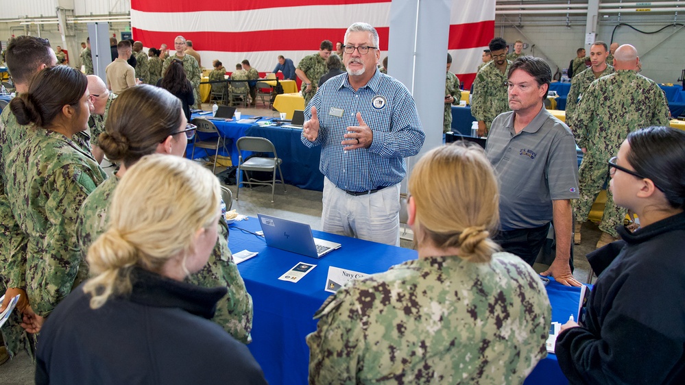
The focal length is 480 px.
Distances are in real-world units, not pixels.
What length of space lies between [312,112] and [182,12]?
1416 centimetres

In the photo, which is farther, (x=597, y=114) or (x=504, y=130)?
(x=597, y=114)

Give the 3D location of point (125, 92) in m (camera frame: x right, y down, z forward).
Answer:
(-0.61, -0.28, 1.34)

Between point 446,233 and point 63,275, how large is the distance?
52.7 inches

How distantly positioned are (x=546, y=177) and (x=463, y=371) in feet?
4.68

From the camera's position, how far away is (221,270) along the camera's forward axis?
1.18 metres

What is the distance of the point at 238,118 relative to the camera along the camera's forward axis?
6156mm

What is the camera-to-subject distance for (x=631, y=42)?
11016 millimetres

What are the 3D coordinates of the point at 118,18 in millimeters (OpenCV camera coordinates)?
(-8452, -6553, 17984)

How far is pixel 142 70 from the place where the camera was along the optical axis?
9.74 metres

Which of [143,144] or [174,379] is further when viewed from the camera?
[143,144]

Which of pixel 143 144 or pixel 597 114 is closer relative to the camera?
pixel 143 144

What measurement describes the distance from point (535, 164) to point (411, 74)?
1.97m

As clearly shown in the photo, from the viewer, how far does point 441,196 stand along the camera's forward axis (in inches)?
36.5

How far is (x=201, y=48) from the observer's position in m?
15.0

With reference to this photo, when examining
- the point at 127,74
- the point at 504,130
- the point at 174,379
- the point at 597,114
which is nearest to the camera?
the point at 174,379

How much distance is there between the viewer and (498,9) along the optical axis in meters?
12.0

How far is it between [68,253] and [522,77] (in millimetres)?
1937

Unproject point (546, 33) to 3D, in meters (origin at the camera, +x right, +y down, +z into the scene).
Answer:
(5.06, -3.93, 11.80)

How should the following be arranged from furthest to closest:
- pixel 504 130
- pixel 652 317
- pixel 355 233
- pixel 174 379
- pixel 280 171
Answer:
pixel 280 171
pixel 355 233
pixel 504 130
pixel 652 317
pixel 174 379

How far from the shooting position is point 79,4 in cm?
1900

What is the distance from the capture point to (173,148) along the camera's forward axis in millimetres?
1417

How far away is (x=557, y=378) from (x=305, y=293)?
0.88 metres
